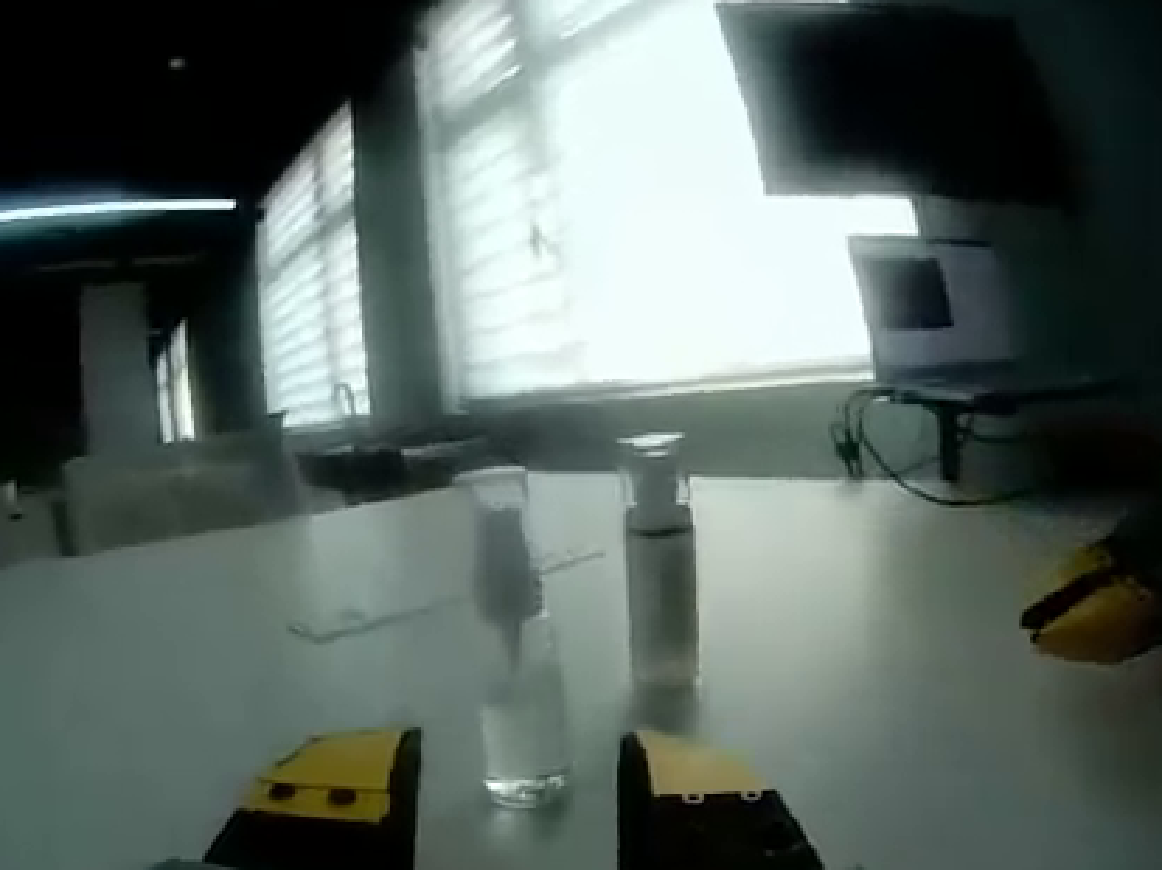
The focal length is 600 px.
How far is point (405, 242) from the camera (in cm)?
239.7
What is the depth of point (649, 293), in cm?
150.9
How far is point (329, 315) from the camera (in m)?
3.122
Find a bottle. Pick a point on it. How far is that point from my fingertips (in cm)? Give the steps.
Where the fingertips would meet: pixel (486, 710), depth ≈ 12.4 cm
Bottle: pixel (658, 489), depth ≈ 25.7 cm
Ahead = object depth − fingertip depth = 25.7 − 12.4 = 13.3 cm
Right of the fingertips ≈ 7.3 cm
Down from the fingertips ≈ -4.7 cm
Distance = √(ahead² + right² + down²) = √(13.3² + 7.3² + (-4.7)²) = 15.9 cm
